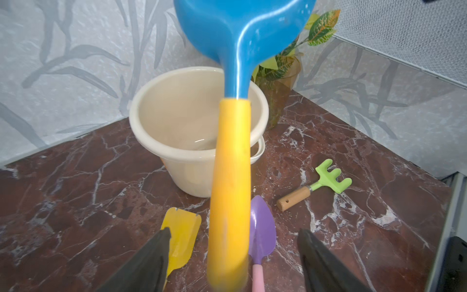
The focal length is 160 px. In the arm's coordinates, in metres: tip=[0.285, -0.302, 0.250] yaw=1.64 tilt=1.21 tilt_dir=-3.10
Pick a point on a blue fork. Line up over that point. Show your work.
Blue fork: at (231, 177)
Spot straight below the gripper: (232, 237)
Error right in the picture ~ -0.003 m
Error up in the picture ~ 0.015 m
Picture right, in the arm's axes = (cos(yaw), sin(yaw)) = (cos(1.64), sin(1.64)) = (-0.069, 0.998)
Picture up, in the arm's axes = (-sin(yaw), cos(yaw)) = (-0.998, -0.069)
Move = error right * picture right + error up * picture up = -0.003 * (-0.069, 0.998) + 0.015 * (-0.998, -0.069) = (-0.015, -0.004) m
New position = tip + move = (0.285, -0.302) + (-0.015, -0.004) = (0.270, -0.306) m
Length of the move = sqrt((-0.015)**2 + (-0.004)**2) = 0.016 m
Lined up before the move (within 0.02 m)? 0.016 < 0.02, so yes
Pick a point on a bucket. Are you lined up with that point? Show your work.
Bucket: at (186, 174)
Spot straight below the gripper: (232, 237)
Error right in the picture ~ -0.063 m
Error up in the picture ~ 0.115 m
Picture right, in the arm's axes = (cos(yaw), sin(yaw)) = (cos(1.64), sin(1.64)) = (-0.069, 0.998)
Picture up, in the arm's axes = (-sin(yaw), cos(yaw)) = (-0.998, -0.069)
Move = error right * picture right + error up * picture up = -0.063 * (-0.069, 0.998) + 0.115 * (-0.998, -0.069) = (-0.110, -0.071) m
New position = tip + move = (0.285, -0.302) + (-0.110, -0.071) = (0.175, -0.373) m
Length of the move = sqrt((-0.110)**2 + (-0.071)**2) = 0.131 m
Lined up (within 0.02 m)? 0.131 >= 0.02, so no
